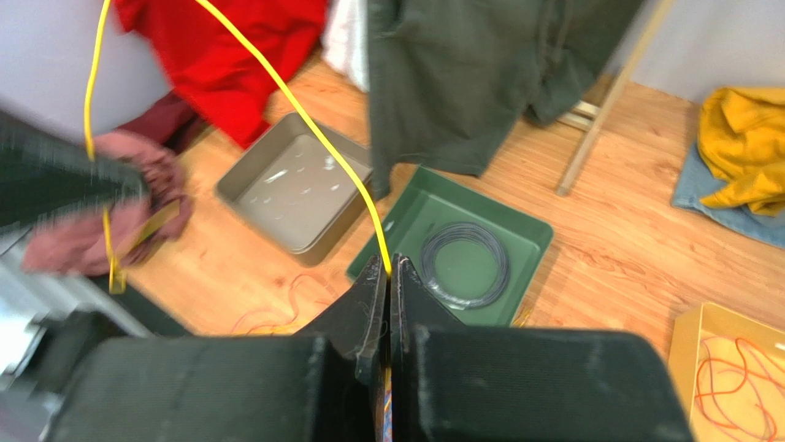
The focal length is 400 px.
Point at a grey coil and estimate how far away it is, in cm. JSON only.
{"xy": [459, 231], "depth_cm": 55.7}
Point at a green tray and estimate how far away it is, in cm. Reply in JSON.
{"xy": [434, 203], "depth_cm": 58.7}
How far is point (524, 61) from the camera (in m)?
0.507
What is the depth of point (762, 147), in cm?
50.4
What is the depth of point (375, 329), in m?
0.082
